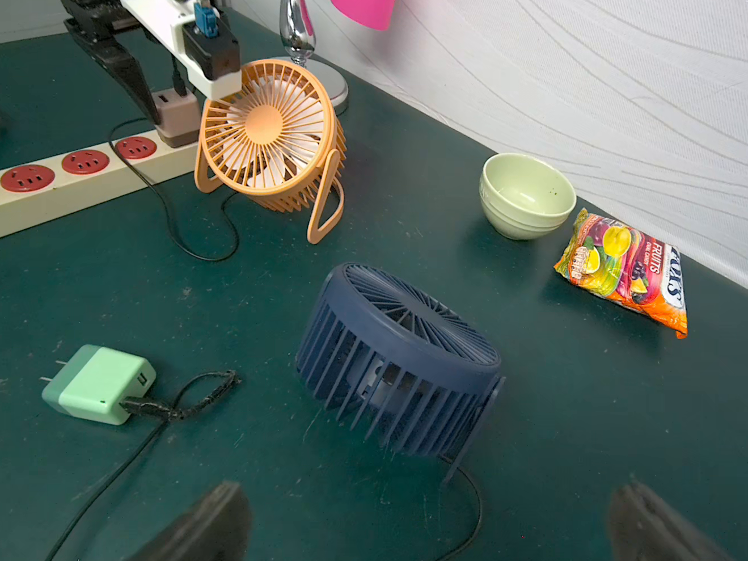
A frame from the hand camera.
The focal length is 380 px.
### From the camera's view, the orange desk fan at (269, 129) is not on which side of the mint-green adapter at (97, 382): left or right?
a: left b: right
a

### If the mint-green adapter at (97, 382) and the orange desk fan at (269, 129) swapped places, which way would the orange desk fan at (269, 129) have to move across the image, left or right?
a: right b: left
b

